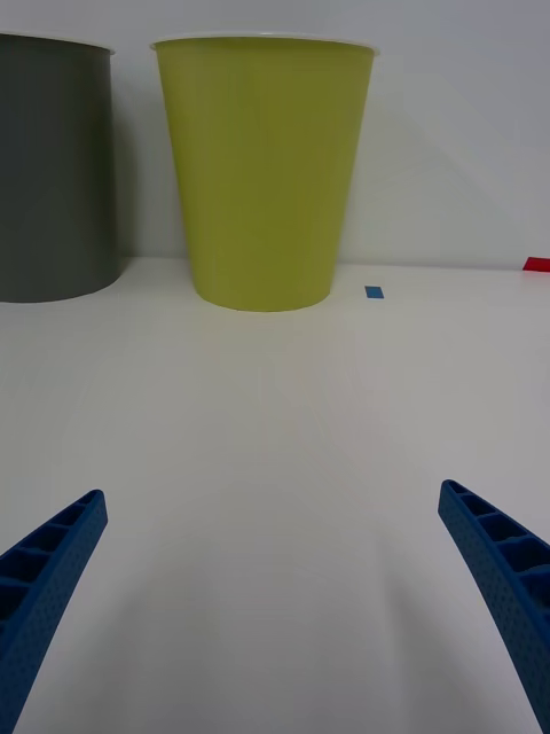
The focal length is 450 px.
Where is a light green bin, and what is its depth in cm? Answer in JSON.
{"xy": [264, 156], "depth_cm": 37.5}
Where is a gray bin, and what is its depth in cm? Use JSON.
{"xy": [57, 220], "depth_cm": 43.9}
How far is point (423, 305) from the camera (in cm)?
48.8
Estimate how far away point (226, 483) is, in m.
0.252
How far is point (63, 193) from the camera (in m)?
0.432
